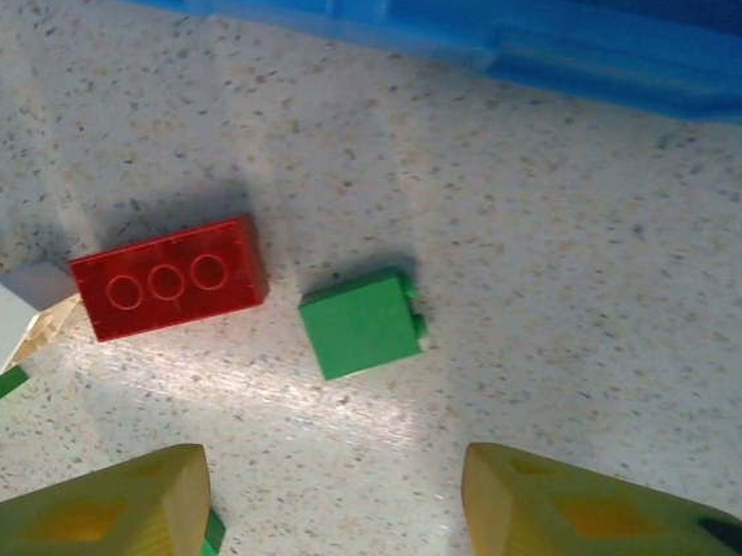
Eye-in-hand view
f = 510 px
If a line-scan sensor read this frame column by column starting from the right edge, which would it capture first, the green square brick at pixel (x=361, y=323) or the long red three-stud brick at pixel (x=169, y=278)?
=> The green square brick.
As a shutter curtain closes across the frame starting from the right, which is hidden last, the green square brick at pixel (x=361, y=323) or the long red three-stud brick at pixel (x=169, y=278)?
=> The long red three-stud brick.
